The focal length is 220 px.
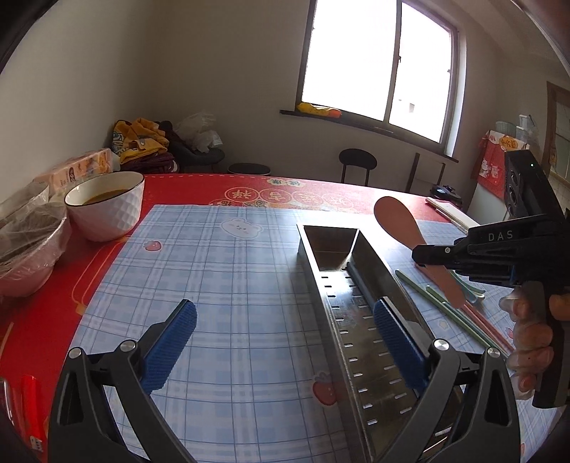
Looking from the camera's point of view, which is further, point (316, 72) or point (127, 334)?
point (316, 72)

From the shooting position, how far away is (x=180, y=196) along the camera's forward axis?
0.416 m

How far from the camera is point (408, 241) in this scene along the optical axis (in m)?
0.205

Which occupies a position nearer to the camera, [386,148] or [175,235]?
[175,235]

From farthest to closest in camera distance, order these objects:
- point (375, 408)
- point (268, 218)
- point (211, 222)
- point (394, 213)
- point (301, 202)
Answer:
1. point (301, 202)
2. point (268, 218)
3. point (211, 222)
4. point (394, 213)
5. point (375, 408)

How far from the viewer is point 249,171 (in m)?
1.096

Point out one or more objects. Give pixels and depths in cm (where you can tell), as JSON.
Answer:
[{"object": "tissue pack", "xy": [82, 169]}, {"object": "pink spoon", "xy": [396, 217], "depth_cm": 21.7}, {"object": "blue plaid mat", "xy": [221, 284], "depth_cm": 23.1}, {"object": "tray", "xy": [356, 321], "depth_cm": 20.8}, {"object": "red tablecloth", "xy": [199, 188], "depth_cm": 46.2}, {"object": "plastic-covered bowl", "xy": [27, 243]}]

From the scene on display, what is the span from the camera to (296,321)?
20.3cm

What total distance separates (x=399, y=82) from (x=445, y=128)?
2.063 ft

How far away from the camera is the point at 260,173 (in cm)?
108.2

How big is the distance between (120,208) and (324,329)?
0.295m

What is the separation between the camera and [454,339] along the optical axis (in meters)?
0.181

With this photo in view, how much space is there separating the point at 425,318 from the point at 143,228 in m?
0.422

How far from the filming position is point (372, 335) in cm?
19.2

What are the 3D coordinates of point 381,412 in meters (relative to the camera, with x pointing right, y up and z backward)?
(0.079, -0.142, -0.121)

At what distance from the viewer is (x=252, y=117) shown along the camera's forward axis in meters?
1.102

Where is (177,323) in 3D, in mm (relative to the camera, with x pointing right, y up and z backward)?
(-48, -39, -85)

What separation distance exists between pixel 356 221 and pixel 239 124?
3.288ft
